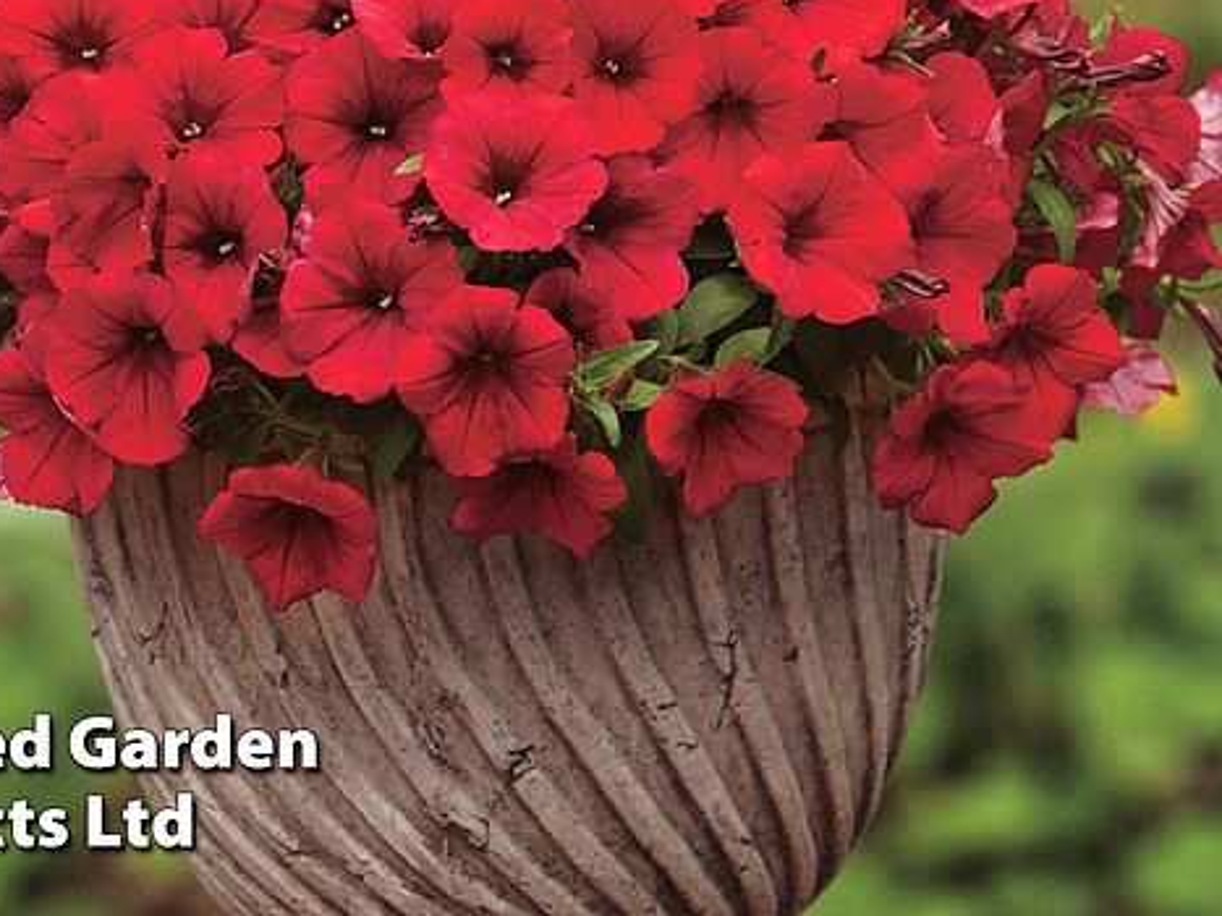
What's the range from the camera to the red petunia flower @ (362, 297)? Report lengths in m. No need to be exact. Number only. 1.2
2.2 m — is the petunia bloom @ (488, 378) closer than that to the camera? yes
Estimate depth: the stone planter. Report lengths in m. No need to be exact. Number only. 1.3
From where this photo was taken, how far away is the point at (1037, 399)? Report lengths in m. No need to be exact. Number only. 1.2
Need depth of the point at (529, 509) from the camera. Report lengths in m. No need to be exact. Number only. 1.2
